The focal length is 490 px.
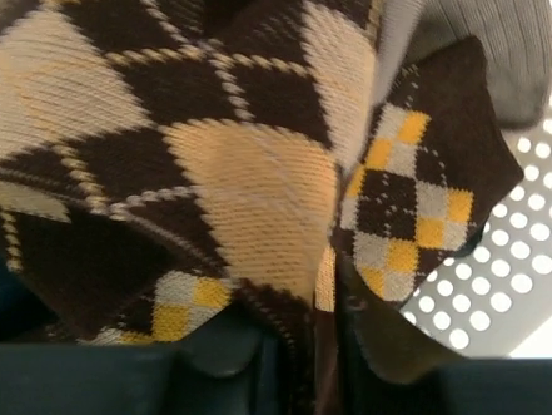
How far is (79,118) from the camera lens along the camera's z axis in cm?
9.5

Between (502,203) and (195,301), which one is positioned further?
(502,203)

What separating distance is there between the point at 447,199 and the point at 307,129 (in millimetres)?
95

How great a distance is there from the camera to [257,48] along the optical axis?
0.332ft

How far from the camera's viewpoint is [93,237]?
5.43 inches

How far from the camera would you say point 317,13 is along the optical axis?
0.345 feet

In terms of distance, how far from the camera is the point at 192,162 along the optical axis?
97 millimetres

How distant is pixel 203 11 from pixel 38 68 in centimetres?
3.4

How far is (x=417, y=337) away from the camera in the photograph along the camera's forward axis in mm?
84

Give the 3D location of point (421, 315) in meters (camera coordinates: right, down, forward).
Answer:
(0.066, 0.049, 0.219)

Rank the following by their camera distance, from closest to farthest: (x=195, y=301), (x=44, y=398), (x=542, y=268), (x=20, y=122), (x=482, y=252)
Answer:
(x=44, y=398), (x=20, y=122), (x=195, y=301), (x=542, y=268), (x=482, y=252)

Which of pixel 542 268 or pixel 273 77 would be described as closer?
pixel 273 77

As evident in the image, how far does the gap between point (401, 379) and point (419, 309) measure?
0.19 metres

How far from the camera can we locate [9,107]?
9.5cm

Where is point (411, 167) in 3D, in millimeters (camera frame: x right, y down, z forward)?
(49, -14, 173)

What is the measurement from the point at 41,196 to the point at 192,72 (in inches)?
2.51

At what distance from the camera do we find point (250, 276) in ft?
0.32

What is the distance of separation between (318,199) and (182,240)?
2.9cm

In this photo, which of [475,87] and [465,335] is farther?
[465,335]

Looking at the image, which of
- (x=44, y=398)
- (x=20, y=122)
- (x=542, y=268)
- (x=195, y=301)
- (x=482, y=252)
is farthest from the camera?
(x=482, y=252)

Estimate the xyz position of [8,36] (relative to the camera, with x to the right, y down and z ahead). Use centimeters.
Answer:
(-5.2, -3.3, 9.8)

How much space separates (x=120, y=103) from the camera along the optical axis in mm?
96

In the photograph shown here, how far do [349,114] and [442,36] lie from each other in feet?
0.23
